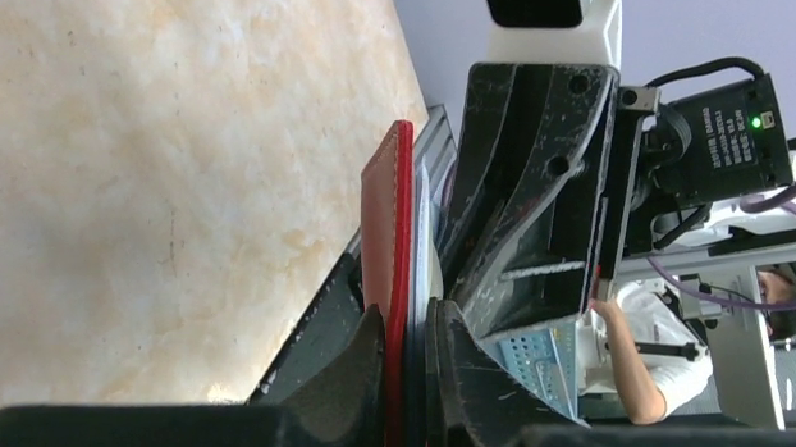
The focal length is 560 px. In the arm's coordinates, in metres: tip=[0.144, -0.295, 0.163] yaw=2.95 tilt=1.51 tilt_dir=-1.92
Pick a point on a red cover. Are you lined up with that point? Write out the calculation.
Red cover: pixel (389, 168)
Going straight down, the gripper lands at: (40, 378)
Offset right in the picture ≈ -0.038 m (measured parallel to the ground, though from here the point appears right of the landing spot)
Offset up in the picture ≈ 0.018 m
Picture right, in the arm's axes = (cos(yaw), sin(yaw)) = (cos(2.95), sin(2.95)) = (-0.982, 0.190)
Picture up, in the arm's axes = (-sin(yaw), cos(yaw)) = (-0.190, -0.982)
Move = offset right × picture right + offset up × picture up = -0.038 × (-0.982, 0.190) + 0.018 × (-0.190, -0.982) = (0.034, -0.025) m
Target = tip + move = (0.144, -0.295) + (0.034, -0.025) = (0.178, -0.320) m
Distance to move = √(0.034² + (-0.025)²) = 0.042 m
Lined up (within 0.02 m)? 0.042 ≥ 0.02, so no
